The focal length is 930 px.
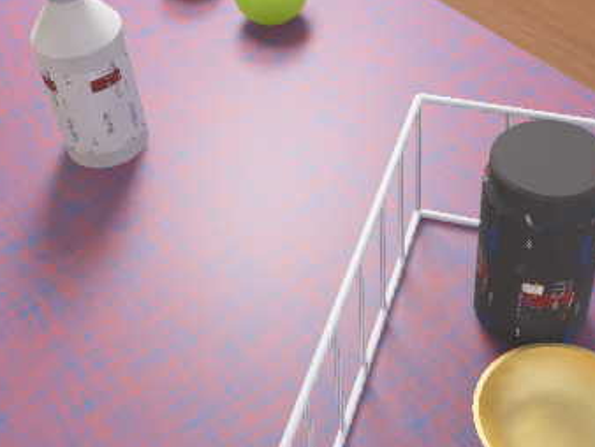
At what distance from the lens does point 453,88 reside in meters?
0.762

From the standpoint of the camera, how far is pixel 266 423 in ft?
1.862

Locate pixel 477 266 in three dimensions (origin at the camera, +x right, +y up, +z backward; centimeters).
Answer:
(10.8, -2.6, -57.2)

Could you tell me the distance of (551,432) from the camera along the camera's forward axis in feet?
1.792

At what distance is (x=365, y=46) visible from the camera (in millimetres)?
810

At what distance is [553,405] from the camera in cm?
55.7

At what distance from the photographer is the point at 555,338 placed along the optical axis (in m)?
0.572

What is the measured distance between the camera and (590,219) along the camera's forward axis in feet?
1.644

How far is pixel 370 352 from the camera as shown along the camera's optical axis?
0.588m

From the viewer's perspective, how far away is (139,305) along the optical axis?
0.635 m
